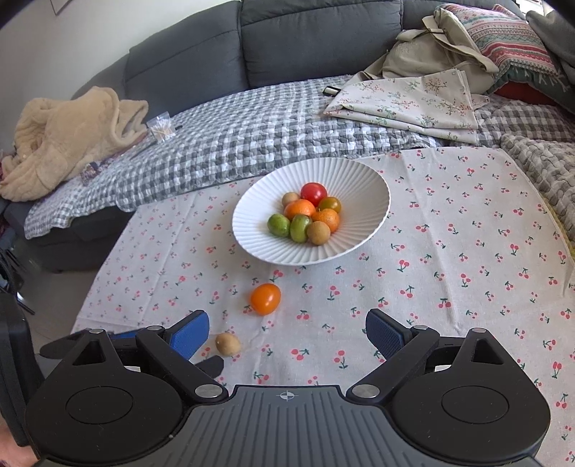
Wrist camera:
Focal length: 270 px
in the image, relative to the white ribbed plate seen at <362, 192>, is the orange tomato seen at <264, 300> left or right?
left

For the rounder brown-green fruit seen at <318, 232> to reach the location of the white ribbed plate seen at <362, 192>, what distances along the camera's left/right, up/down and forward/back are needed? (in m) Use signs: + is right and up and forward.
(+0.068, +0.060, +0.047)

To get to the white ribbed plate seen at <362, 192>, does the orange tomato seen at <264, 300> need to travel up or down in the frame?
up

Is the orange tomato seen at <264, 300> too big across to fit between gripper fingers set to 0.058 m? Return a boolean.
false

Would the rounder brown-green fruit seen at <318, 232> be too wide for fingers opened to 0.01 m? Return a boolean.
true

